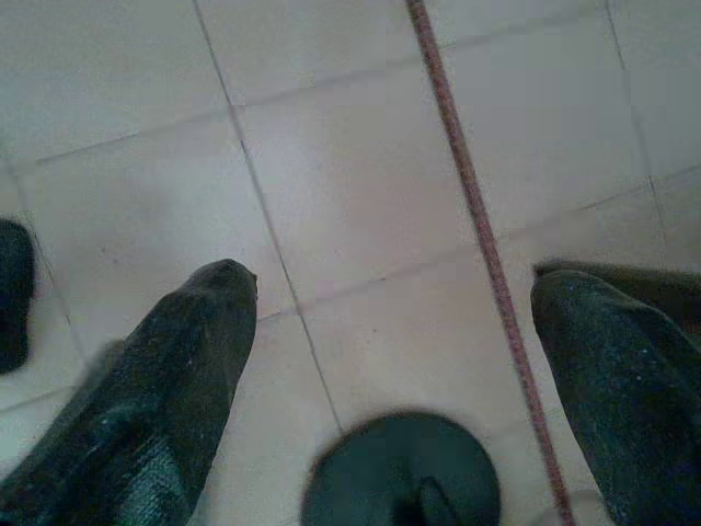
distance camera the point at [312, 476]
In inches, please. 25.2 in
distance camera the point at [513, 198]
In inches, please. 27.4 in
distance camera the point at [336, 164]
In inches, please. 25.3 in
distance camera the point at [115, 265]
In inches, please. 23.5 in
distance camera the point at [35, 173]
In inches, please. 22.7 in
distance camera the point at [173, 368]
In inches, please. 2.4 in
